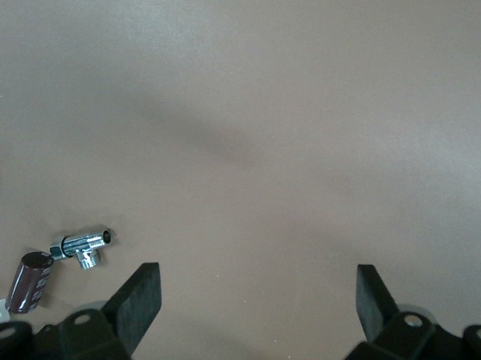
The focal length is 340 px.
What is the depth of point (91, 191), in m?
0.36
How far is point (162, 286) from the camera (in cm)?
37.5
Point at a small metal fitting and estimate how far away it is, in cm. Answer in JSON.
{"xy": [82, 247], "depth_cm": 35.3}
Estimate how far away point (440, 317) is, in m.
0.36
